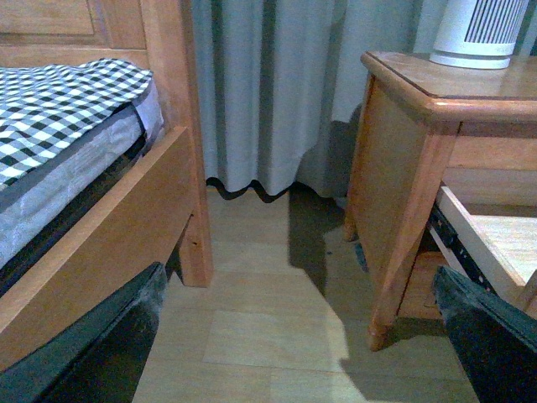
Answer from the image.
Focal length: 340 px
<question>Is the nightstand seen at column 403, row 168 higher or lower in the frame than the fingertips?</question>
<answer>In the frame, the nightstand seen at column 403, row 168 appears higher than the fingertips.</answer>
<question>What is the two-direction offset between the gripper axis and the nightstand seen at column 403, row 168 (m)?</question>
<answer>You'd move 0.189 meters right and 0.127 meters down.</answer>
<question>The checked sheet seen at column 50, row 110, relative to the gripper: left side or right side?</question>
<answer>For the checked sheet seen at column 50, row 110, it's left.</answer>
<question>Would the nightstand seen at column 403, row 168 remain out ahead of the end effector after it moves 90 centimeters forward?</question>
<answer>no</answer>
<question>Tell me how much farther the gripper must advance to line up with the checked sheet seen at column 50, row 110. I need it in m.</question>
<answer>Something like 0.245 meters.</answer>
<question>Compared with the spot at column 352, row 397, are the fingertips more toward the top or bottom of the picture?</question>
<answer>The fingertips are nearer the top of the picture than the spot at column 352, row 397.</answer>
